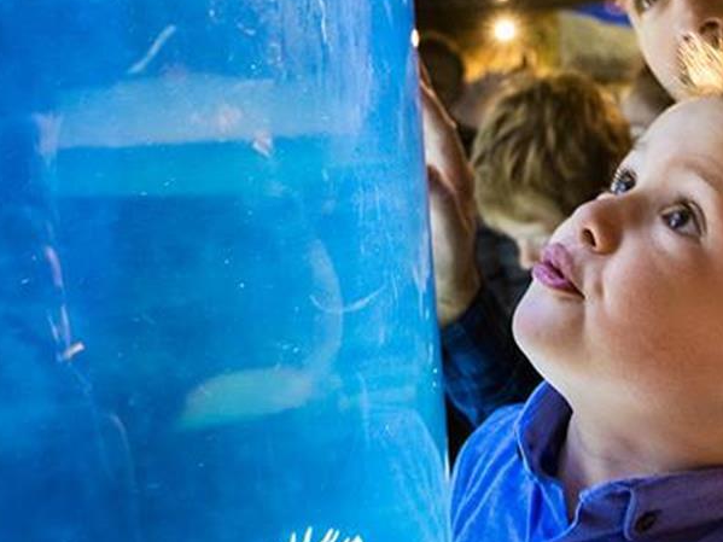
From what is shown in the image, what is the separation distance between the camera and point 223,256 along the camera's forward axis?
606 mm

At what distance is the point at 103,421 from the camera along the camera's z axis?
0.56 meters

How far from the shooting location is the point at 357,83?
70cm

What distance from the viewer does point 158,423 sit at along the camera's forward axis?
57cm

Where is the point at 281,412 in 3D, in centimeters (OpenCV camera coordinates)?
(-4, 8, 63)

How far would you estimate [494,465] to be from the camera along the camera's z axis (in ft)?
2.89

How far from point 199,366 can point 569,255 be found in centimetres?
22

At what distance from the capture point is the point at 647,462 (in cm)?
72

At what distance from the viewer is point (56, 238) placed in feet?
1.79

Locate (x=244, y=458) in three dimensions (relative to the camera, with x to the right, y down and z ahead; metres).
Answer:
(-0.06, 0.10, 0.61)

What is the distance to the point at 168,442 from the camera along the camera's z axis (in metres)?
0.58

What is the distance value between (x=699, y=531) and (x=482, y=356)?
12.6 inches

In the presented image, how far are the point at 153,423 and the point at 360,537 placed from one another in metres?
0.18

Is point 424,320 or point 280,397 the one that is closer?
point 280,397

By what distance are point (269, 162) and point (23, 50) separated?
0.15m

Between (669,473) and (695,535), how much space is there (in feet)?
0.14

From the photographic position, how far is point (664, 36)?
2.37 ft

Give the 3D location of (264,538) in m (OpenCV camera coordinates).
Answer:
(-0.05, 0.14, 0.63)

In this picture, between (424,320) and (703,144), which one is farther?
(424,320)

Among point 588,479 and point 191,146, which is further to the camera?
point 588,479

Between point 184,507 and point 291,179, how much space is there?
0.61 feet
